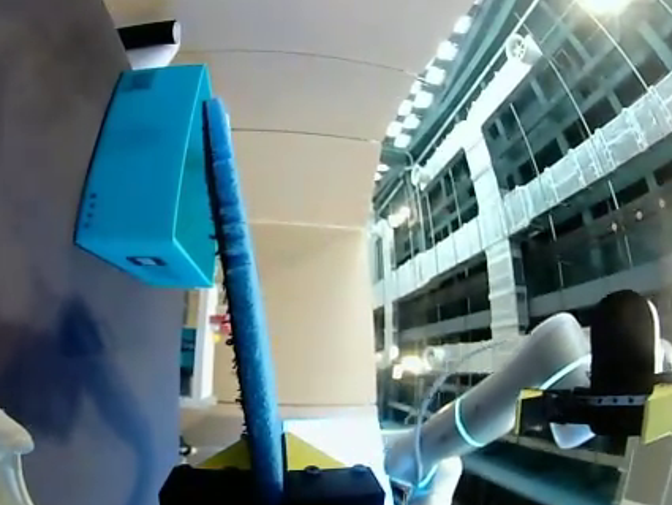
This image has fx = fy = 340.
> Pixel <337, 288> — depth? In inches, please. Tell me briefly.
The camera is separated from pixel <337, 288> by 104.4 inches.
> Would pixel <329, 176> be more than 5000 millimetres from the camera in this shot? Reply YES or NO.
NO
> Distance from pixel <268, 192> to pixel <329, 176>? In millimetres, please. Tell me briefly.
The distance from pixel <329, 176> to pixel <268, 192> is 513 millimetres.
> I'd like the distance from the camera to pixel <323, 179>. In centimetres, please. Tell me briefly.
Pixel <323, 179> is at a depth of 264.5 centimetres.
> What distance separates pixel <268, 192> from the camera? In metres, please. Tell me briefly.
The camera is separated from pixel <268, 192> by 2.662 metres.
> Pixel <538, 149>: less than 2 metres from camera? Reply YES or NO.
NO
